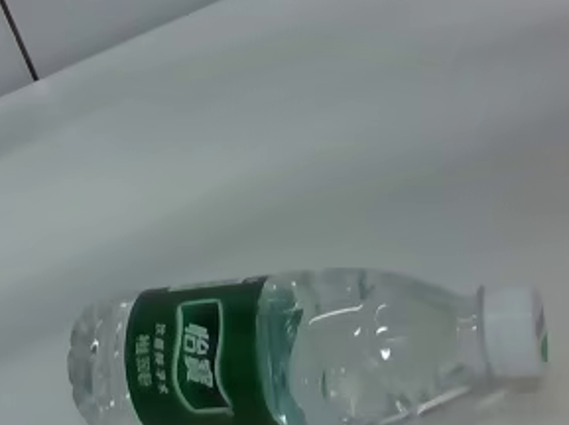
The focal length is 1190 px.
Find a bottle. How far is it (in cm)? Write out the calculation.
Location: (327, 353)
Edges: (69, 372), (546, 335)
Size in pixels = √((546 - 69)² + (372 - 335)²) = 478 px
True size ≈ 18.0 cm
Distance from the camera = focal length · true size / size in pixels = 1190 · 18.0 / 478 = 44.8 cm
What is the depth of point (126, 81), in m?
0.85
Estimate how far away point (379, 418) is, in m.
0.43
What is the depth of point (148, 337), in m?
0.44
